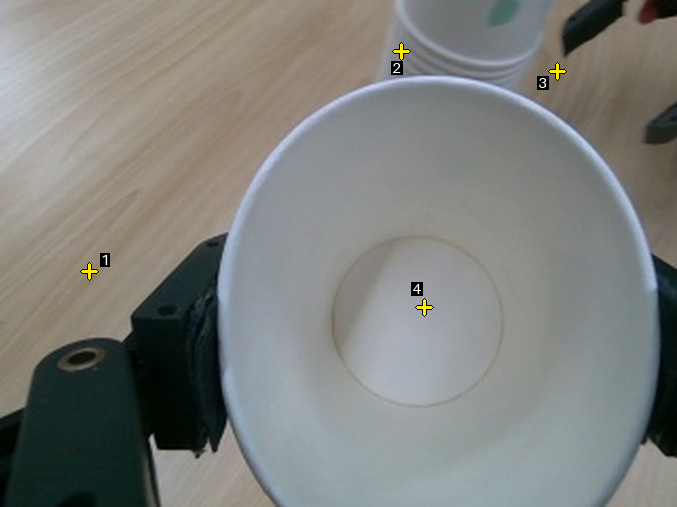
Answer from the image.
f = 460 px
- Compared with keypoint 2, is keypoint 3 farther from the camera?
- yep
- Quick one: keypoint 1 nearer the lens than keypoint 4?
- nope
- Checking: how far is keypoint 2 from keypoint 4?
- roughly 14.6 cm
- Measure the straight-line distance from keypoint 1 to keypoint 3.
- roughly 36.5 cm
